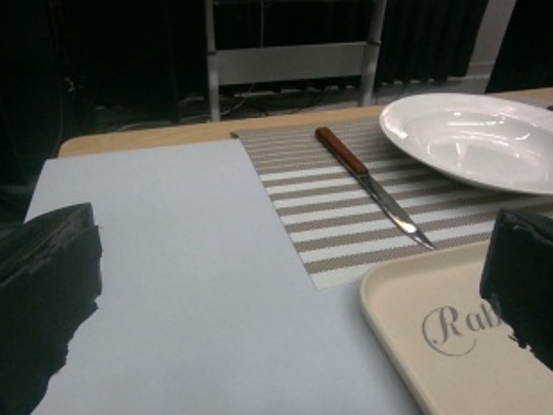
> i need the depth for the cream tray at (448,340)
22.7 centimeters
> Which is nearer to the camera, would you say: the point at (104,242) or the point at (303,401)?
the point at (303,401)
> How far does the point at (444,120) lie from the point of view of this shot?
44.5 centimeters
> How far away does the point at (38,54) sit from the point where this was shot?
117.5 centimeters
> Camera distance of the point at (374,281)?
25.5 centimeters
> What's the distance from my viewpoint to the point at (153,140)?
46.5 centimeters
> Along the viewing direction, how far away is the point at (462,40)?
251.9 centimeters
